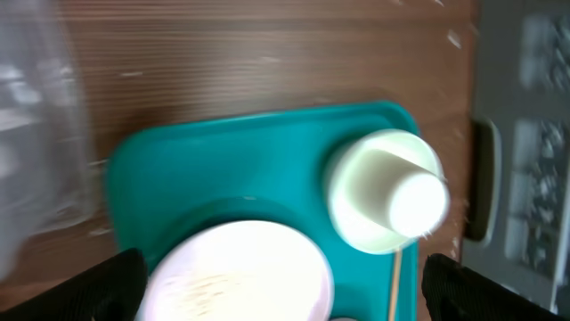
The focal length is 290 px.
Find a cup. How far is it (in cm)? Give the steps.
Location: (413, 201)
Endpoints: (328, 209), (441, 174)
Size in pixels = √((441 − 328)² + (209 − 174)²) = 118 px
Real size ≈ 9.9 cm
Depth = focal length × real size ÷ size in pixels = 290 × 9.9 ÷ 118 = 24.3 cm
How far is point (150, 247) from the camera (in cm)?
27.0
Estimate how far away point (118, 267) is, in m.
0.080
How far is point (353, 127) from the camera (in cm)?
30.1
